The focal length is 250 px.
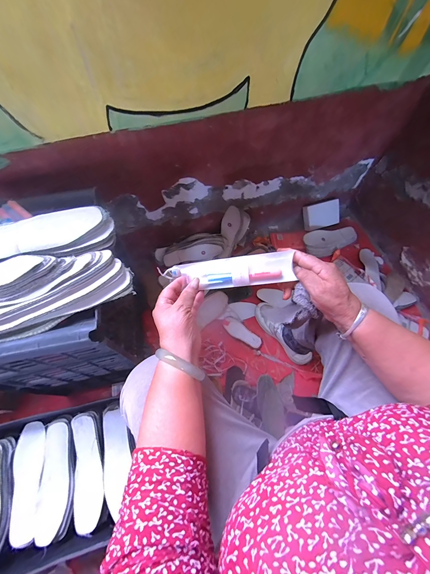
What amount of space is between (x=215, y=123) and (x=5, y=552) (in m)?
1.097

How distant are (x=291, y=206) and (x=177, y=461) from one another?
1.010m

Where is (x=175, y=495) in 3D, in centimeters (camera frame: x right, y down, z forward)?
(-4.0, 21.4, 25.3)

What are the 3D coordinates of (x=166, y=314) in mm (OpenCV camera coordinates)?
(-68, 39, 346)

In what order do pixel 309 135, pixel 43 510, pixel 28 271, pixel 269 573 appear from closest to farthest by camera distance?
pixel 269 573 → pixel 28 271 → pixel 43 510 → pixel 309 135

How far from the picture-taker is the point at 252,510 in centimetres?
24.4

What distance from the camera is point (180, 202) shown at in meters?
0.810

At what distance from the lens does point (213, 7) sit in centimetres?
43.8

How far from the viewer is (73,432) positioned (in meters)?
0.597

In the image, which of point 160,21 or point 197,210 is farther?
point 197,210

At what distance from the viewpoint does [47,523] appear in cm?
53.1

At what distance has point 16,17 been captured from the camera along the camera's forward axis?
1.263ft

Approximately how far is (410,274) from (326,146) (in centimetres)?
57.8

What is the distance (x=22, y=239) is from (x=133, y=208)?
1.313 ft

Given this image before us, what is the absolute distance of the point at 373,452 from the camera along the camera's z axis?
0.219 meters

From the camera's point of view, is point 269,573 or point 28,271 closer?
point 269,573

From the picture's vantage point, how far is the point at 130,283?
0.416m

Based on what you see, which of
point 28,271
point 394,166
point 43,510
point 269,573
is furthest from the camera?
point 394,166

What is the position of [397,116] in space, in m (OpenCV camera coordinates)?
(0.596, -0.556, 0.803)

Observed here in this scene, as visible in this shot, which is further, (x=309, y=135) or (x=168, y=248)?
(x=168, y=248)

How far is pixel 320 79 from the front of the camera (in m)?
0.634

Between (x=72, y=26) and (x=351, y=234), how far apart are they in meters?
1.066

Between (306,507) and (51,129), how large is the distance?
738 mm
